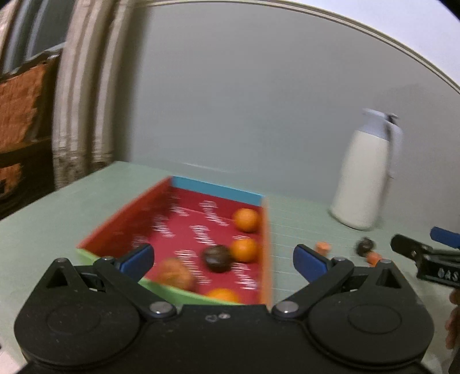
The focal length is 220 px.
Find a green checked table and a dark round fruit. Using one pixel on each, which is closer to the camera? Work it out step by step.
Green checked table: at (57, 218), depth: about 26.3 cm
Dark round fruit: at (217, 259), depth: about 23.9 cm
Depths: 23.9 < 26.3
Answer: dark round fruit
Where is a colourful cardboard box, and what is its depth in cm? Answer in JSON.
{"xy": [264, 247], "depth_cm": 21.7}
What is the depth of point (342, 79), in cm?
44.8
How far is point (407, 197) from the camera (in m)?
0.50
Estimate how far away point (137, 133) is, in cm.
59.6
